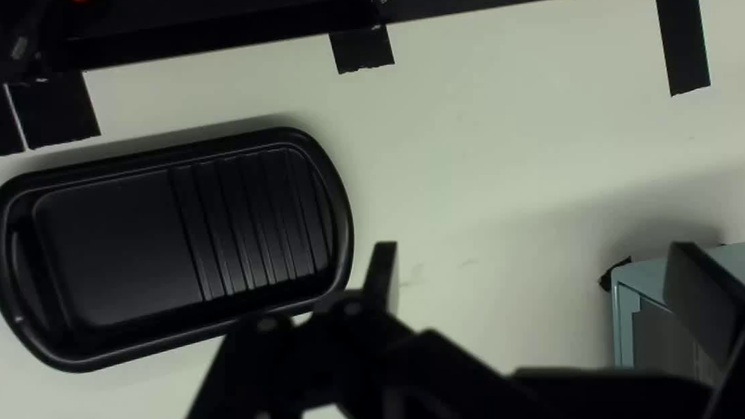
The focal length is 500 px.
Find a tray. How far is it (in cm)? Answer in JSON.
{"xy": [177, 236], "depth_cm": 40.3}
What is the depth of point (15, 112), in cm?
36.8
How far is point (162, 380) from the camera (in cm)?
41.6
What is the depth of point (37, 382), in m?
0.392
